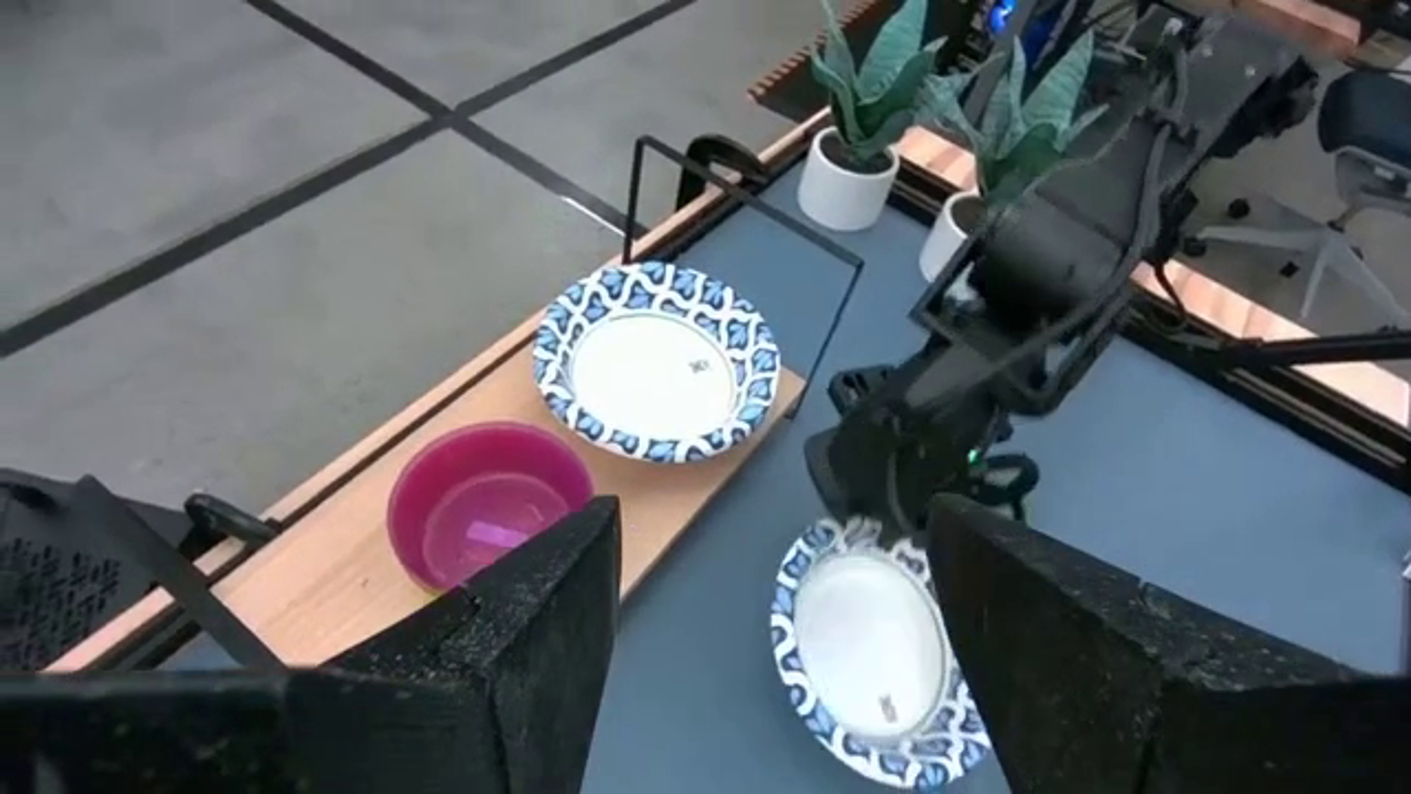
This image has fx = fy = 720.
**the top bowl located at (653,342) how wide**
183 mm

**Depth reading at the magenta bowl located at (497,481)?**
463 mm

